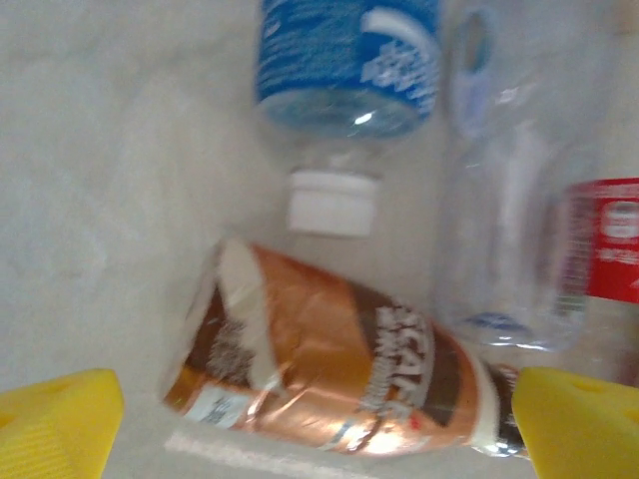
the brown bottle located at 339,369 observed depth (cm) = 11
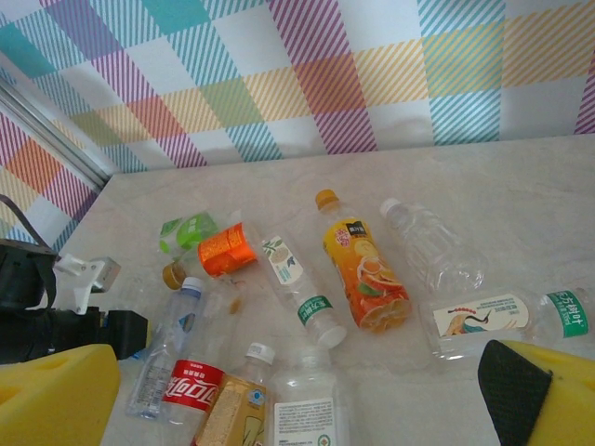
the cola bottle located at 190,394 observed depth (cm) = 39
